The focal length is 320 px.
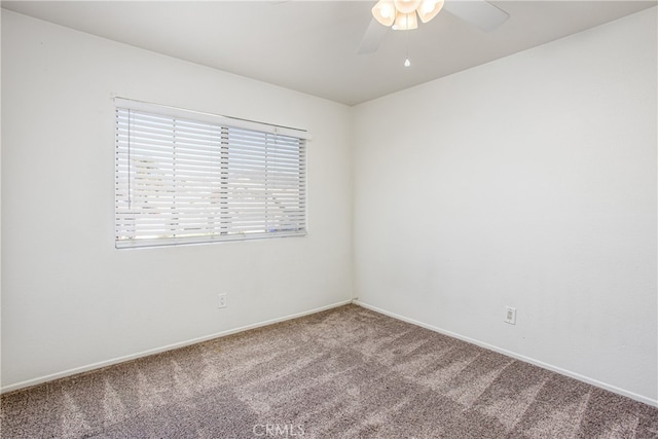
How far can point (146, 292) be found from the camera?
8.26 feet

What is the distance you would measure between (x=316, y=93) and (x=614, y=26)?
2.37m

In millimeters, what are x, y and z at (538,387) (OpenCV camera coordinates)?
(1383, 1107, 2145)

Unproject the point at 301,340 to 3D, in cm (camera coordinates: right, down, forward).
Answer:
(-24, 107, 285)

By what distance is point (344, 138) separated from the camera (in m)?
3.83

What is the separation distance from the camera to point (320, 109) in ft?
11.7

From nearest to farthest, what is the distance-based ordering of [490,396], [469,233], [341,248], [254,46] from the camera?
1. [490,396]
2. [254,46]
3. [469,233]
4. [341,248]

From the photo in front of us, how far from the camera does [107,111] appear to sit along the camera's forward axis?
233cm

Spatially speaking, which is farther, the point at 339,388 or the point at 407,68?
the point at 407,68

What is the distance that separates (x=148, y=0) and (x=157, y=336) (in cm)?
233

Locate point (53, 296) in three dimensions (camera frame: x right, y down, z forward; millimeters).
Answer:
(-1839, 516, 2170)

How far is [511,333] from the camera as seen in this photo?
8.45ft

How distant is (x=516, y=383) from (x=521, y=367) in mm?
274

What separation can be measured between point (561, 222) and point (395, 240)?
4.92 ft

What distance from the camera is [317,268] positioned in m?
3.60

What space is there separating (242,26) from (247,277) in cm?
205

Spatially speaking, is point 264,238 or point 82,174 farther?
point 264,238

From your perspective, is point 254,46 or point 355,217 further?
point 355,217

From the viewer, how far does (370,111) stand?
3.68 metres

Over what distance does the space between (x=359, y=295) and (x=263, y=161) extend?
6.32 feet

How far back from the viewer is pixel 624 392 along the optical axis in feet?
6.72

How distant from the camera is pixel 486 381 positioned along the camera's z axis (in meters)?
2.20

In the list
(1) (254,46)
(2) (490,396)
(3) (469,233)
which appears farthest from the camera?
(3) (469,233)
